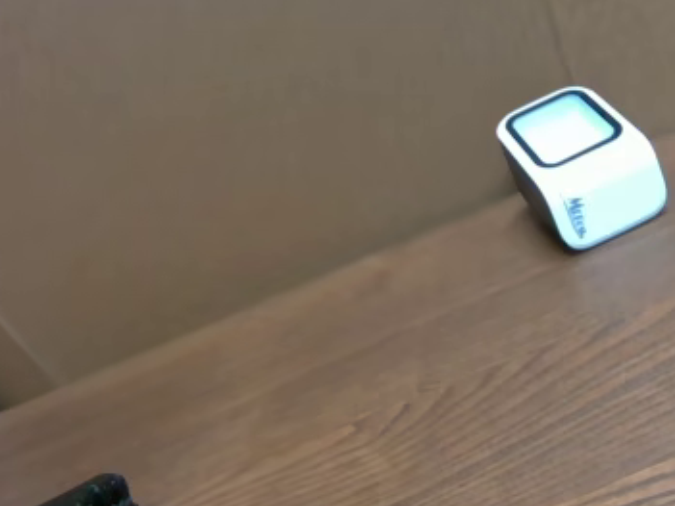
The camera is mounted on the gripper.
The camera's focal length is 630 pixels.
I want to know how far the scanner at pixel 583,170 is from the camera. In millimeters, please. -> Looks like 440 mm.
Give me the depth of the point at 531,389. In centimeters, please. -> 35.6 cm or so.
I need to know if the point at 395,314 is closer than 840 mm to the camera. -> yes
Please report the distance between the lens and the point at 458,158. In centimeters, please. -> Estimated at 61.2 cm.
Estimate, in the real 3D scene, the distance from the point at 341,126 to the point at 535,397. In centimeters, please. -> It comes to 35.1 cm.
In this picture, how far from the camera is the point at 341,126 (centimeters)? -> Roughly 61.2 cm from the viewpoint.
